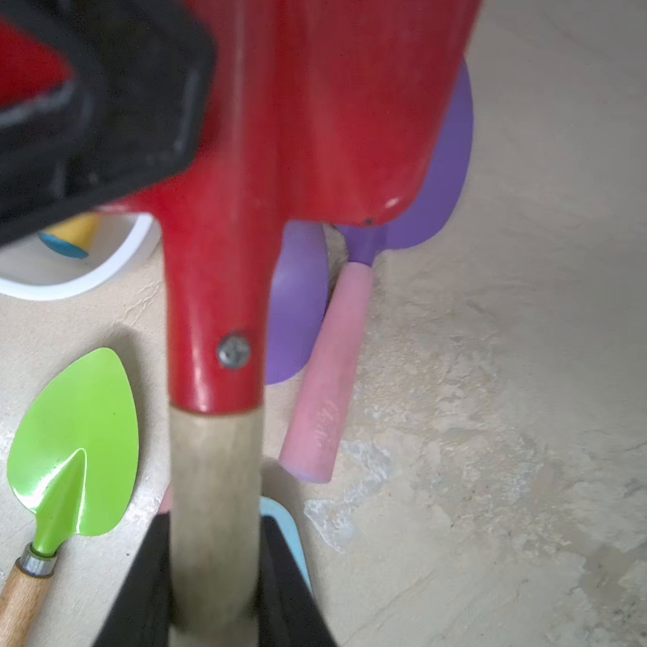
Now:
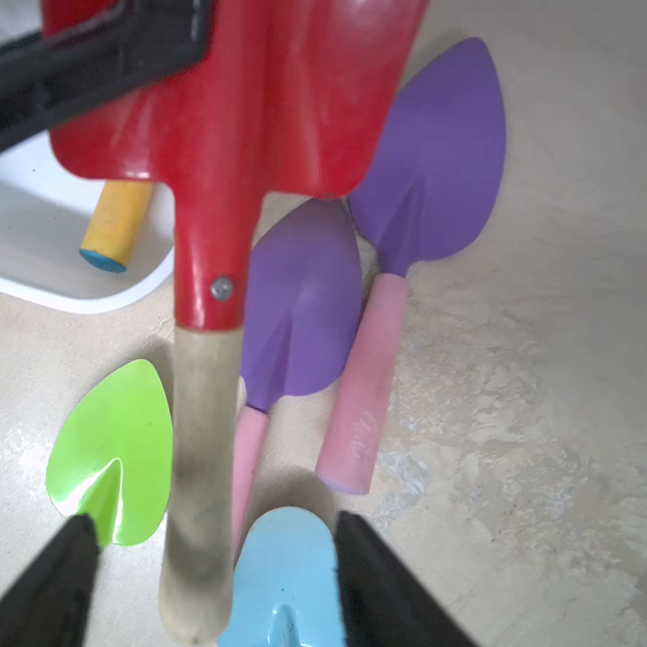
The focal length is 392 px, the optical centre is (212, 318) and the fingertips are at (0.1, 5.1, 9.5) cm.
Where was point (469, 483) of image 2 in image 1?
[430, 471]
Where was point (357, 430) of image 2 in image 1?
[320, 419]
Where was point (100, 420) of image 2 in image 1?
[63, 410]
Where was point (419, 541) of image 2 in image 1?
[381, 527]
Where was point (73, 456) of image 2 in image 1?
[36, 447]
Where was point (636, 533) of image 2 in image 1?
[586, 516]
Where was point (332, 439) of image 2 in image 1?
[295, 429]
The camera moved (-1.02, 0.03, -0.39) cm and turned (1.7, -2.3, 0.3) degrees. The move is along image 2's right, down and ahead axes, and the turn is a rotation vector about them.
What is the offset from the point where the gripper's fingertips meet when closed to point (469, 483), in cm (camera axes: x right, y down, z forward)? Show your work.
Same point in image 1: (430, 471)
Lens distortion: small
Corrected for the turn = (430, 471) rotated by (-1.7, 2.3, -0.3) degrees = (455, 487)
Shift in x = 455 - 469 = -14 px
Pixels from centre = 455 - 212 = 243 px
Depth = (focal length * move right - pixels from centre * move ahead) / shift = (392 * (-1.02) - 243 * (-0.39)) / (-14) = (-399.84 - (-94.77)) / (-14) = -305.07 / (-14) = 21.8 cm
Right of the camera ≈ 14.3 cm
Down from the camera ≈ 8.6 cm
Offset = (right, down, depth) - fingertips = (14.3, 8.6, 21.8) - (0.1, 5.1, 9.5) = (14.2, 3.5, 12.3) cm
Would closing now pinch that exact spot? no
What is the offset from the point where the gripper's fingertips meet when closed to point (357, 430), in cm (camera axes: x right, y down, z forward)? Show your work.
Same point in image 1: (320, 419)
Lens distortion: small
Corrected for the turn = (320, 419) rotated by (-1.7, 2.3, -0.3) degrees = (339, 432)
Shift in x = 339 - 357 = -18 px
Pixels from centre = 339 - 212 = 127 px
Depth = (focal length * move right - pixels from centre * move ahead) / shift = (392 * (-1.02) - 127 * (-0.39)) / (-18) = (-399.84 - (-49.53)) / (-18) = -350.31 / (-18) = 19.5 cm
Right of the camera ≈ 7.2 cm
Down from the camera ≈ 5.2 cm
Offset = (right, down, depth) - fingertips = (7.2, 5.2, 19.5) - (0.1, 5.1, 9.5) = (7.1, 0.1, 10.0) cm
Would closing now pinch that exact spot? no
